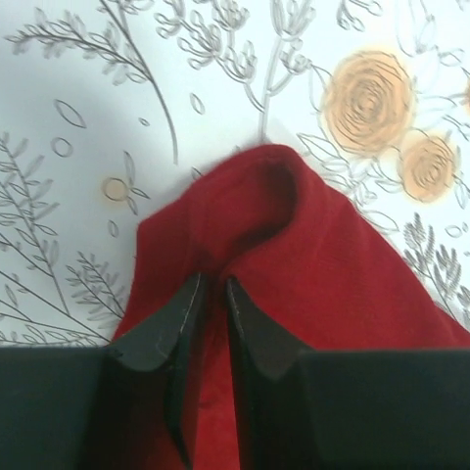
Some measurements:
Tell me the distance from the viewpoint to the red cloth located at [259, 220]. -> About 5.8 inches
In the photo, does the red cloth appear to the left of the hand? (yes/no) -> No
